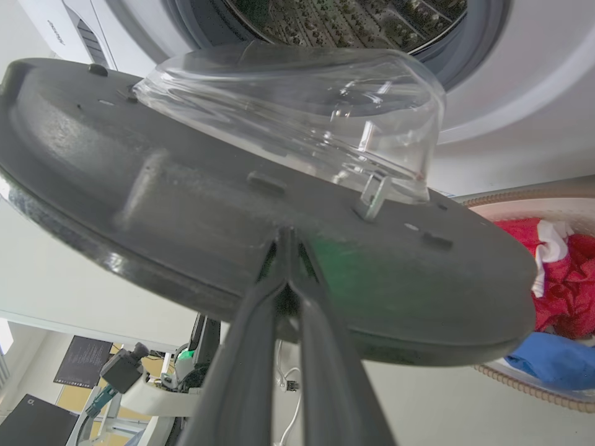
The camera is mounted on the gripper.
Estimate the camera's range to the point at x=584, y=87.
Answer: 29.9 centimeters
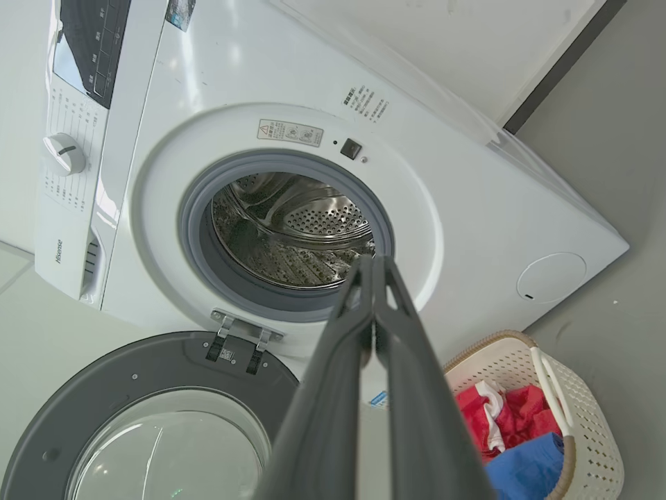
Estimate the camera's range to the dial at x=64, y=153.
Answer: 47.9 centimeters
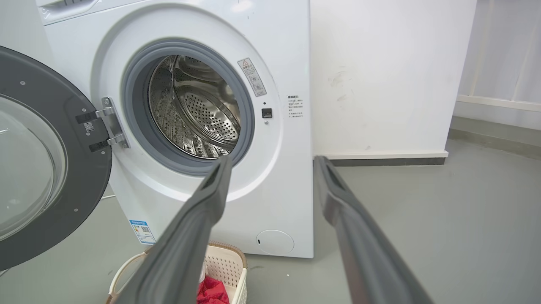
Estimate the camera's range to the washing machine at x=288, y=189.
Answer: 52.5 centimeters
